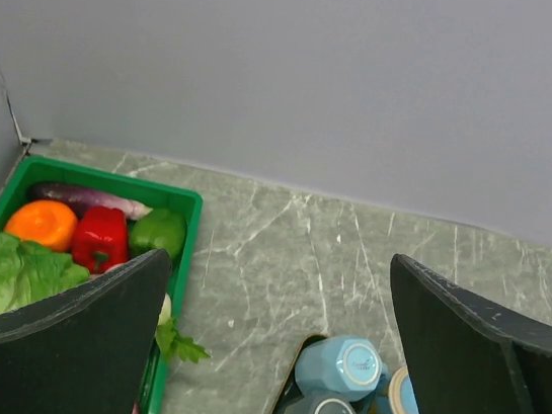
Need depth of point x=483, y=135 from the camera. 24.8 in
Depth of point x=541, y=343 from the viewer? 2.6 in
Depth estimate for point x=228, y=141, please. 26.2 in
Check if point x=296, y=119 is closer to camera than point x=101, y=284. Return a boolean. false
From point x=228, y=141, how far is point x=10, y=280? 14.6 in
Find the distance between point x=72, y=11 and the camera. 19.3 in
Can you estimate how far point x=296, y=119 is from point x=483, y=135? 12.1 in
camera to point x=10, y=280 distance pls 15.8 in
